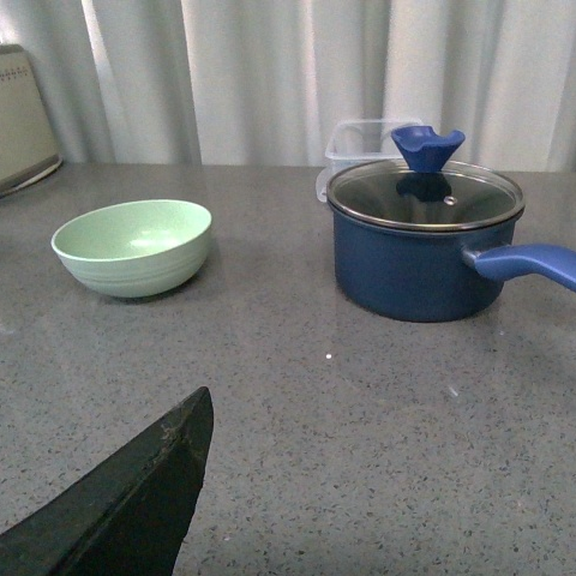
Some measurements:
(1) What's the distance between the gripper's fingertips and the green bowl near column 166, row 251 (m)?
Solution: Approx. 0.332 meters
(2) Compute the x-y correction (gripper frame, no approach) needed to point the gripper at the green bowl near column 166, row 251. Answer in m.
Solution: Left: 0.165 meters; down: 0.092 meters
